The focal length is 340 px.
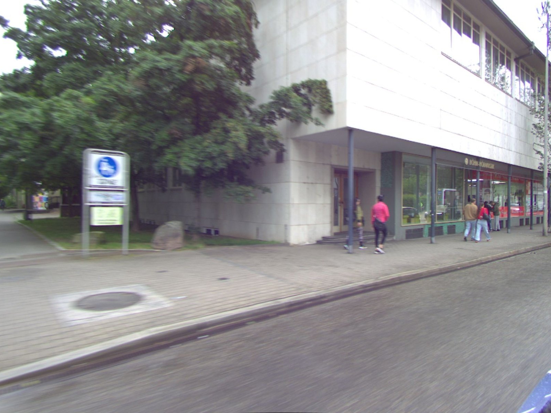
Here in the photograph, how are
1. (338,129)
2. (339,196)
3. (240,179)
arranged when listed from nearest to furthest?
(338,129) < (240,179) < (339,196)

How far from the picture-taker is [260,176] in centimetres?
1274

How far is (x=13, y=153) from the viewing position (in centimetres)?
1166

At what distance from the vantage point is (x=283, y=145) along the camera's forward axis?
11.1m

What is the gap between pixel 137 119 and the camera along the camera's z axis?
9261mm

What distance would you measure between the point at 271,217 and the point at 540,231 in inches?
661

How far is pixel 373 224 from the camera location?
33.7 ft

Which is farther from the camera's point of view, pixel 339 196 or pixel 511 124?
pixel 511 124

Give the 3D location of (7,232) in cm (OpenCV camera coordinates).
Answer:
(-1141, 108, 1488)

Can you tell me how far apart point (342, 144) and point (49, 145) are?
10.2m

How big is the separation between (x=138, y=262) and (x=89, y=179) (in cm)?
211

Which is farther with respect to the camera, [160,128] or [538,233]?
[538,233]

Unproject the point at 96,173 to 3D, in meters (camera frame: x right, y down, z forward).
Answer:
(-4.07, -0.72, 7.88)

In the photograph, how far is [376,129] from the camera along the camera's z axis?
33.8 feet

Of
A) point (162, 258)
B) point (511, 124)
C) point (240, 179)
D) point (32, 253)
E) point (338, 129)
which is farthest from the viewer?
point (511, 124)

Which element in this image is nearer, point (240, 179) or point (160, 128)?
point (160, 128)

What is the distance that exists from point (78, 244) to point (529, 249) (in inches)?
583

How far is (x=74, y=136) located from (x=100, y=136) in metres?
0.72

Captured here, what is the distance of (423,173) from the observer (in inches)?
699

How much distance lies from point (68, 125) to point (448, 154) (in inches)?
576

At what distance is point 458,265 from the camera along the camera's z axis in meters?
8.54

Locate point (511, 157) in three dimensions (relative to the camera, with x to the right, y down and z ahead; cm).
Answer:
(1253, -249, 1777)

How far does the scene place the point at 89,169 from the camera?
25.0 ft
